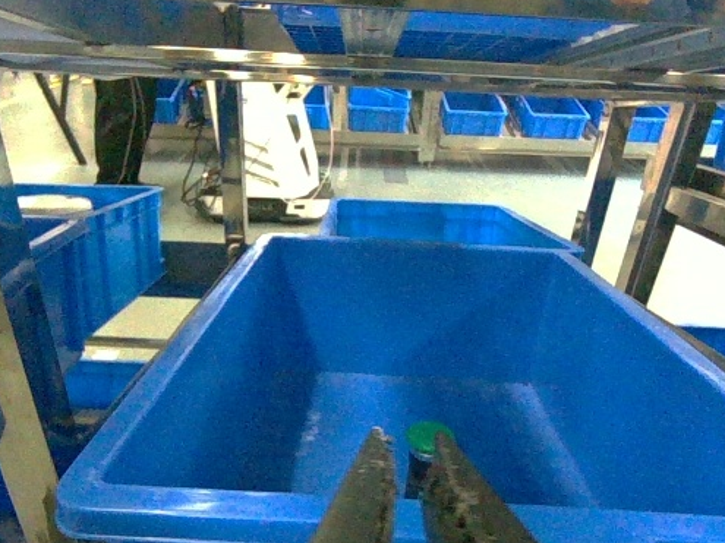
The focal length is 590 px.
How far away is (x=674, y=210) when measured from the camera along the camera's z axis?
1.016m

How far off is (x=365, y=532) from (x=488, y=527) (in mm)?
15

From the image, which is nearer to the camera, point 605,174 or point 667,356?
point 667,356

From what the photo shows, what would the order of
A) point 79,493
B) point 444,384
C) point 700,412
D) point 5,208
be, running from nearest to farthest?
point 79,493
point 5,208
point 700,412
point 444,384

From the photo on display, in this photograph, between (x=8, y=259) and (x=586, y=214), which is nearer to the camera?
(x=8, y=259)

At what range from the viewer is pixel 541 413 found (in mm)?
654

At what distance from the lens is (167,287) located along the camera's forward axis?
1.081m

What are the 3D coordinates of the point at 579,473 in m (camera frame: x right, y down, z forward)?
(0.205, 0.191, 0.545)

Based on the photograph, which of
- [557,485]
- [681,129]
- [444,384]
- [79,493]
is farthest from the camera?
[681,129]

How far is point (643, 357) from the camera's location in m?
0.453

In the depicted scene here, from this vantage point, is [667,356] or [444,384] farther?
[444,384]

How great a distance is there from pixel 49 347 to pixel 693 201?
96.1 centimetres

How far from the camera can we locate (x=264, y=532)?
21.8cm

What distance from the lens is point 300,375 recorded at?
27.79 inches

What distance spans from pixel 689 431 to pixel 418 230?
75.4 centimetres

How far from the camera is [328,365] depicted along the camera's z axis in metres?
0.719

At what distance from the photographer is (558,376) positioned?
632 mm

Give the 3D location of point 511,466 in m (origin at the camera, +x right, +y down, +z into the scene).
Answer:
(0.144, 0.188, 0.557)

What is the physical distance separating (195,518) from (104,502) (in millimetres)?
38

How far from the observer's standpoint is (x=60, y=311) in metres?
0.659

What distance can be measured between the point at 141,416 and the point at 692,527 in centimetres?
24.7

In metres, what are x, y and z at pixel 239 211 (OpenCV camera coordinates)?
(-0.219, -0.106, 1.054)

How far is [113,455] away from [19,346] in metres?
0.129
